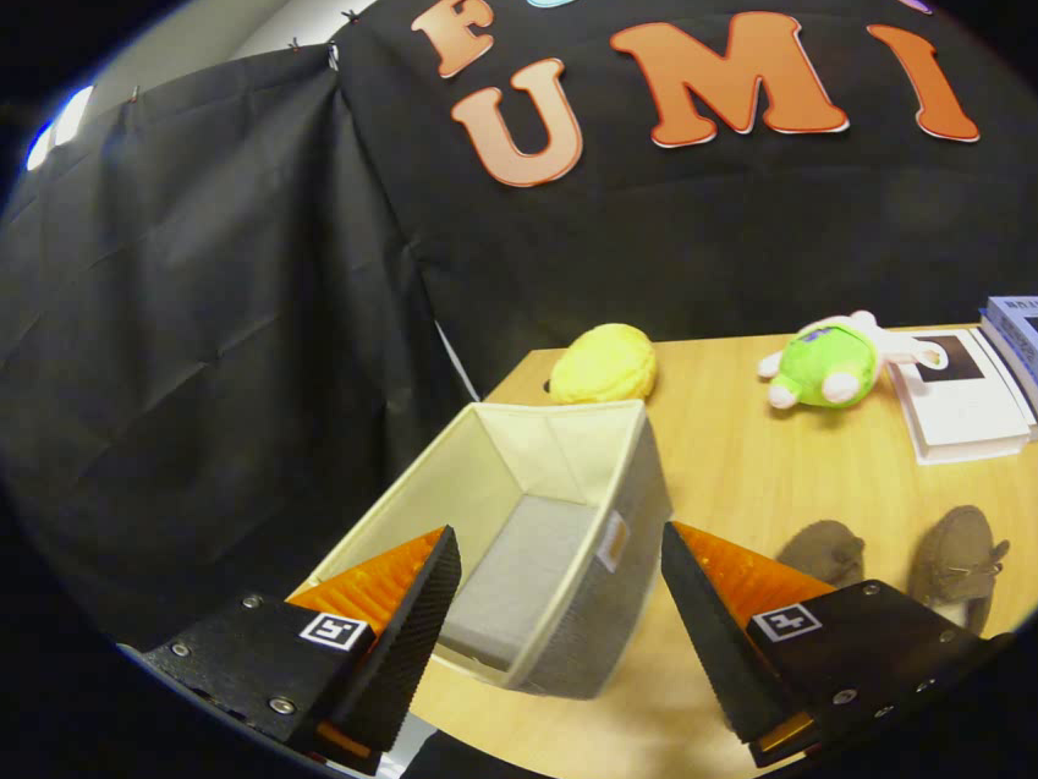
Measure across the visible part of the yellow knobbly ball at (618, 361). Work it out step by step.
Real span ~ 14.6 cm
Opposite edges: (554, 367), (654, 358)
Span in the image = sqrt((654 - 554)**2 + (367 - 358)**2) = 100 px
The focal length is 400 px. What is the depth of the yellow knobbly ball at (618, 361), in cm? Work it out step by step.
Depth = focal length * real span / span in the image = 400 * 14.6 / 100 = 58.4 cm
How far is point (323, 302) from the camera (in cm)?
80.9
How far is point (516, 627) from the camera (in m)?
0.316
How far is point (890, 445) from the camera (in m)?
0.333
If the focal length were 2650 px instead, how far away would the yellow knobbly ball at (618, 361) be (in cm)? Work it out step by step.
Depth = focal length * real span / span in the image = 2650 * 14.6 / 100 = 386.9 cm
